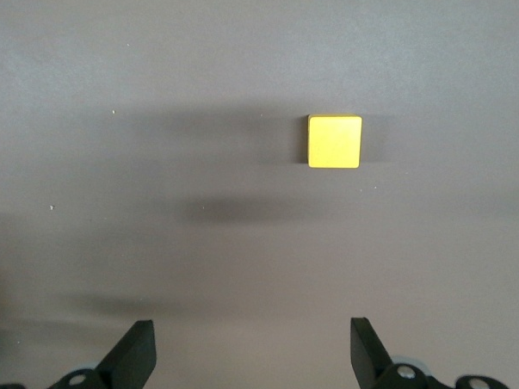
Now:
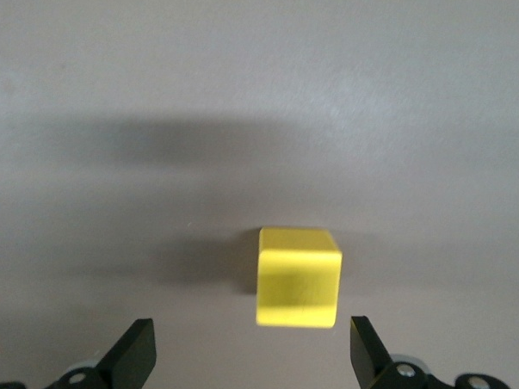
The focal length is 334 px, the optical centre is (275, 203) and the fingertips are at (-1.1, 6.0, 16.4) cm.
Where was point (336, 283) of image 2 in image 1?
[359, 137]
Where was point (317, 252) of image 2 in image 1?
[345, 117]
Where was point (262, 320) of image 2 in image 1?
[312, 165]
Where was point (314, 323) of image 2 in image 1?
[345, 165]
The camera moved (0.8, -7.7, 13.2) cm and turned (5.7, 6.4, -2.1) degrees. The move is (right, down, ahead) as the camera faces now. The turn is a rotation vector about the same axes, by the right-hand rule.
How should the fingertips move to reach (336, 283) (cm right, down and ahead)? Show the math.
In image 1: (359, 137)
Lens distortion: small
Without the rotation = (359, 137) rotated by (-5.7, -6.4, 2.1) degrees = (321, 174)
Disparity in y = 174 - 283 = -109 px
Pixels from centre = 174 - 203 = -29 px
Depth = (focal length · move down - pixels from centre · move ahead) / disparity = (334 · (-7.7) - (-29) · 13.2) / (-109) = (-2571.8 - (-382.8)) / (-109) = -2189 / (-109) = 20.1 cm
Right of the camera = (x - centre x) · depth / focal length = (336 - 275) · 20.1 / 334 = 3.7 cm
Down from the camera = (y - centre y) · depth / focal length = (283 - 203) · 20.1 / 334 = 4.8 cm
Offset = (right, down, depth) - fingertips = (3.7, 4.8, 20.1) - (-1.1, 6.0, 16.4) = (4.8, -1.2, 3.7) cm
Between the fingers? no
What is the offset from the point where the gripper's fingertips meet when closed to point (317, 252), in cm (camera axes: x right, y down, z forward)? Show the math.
In image 1: (345, 117)
Lens distortion: small
Without the rotation = (345, 117) rotated by (-5.7, -6.4, 2.1) degrees = (308, 155)
Disparity in y = 155 - 252 = -97 px
Pixels from centre = 155 - 203 = -48 px
Depth = (focal length · move down - pixels from centre · move ahead) / disparity = (334 · (-7.7) - (-48) · 13.2) / (-97) = (-2571.8 - (-633.6)) / (-97) = -1938.2 / (-97) = 20.0 cm
Right of the camera = (x - centre x) · depth / focal length = (317 - 275) · 20.0 / 334 = 2.5 cm
Down from the camera = (y - centre y) · depth / focal length = (252 - 203) · 20.0 / 334 = 2.9 cm
Offset = (right, down, depth) - fingertips = (2.5, 2.9, 20.0) - (-1.1, 6.0, 16.4) = (3.6, -3.1, 3.6) cm
Between the fingers? no
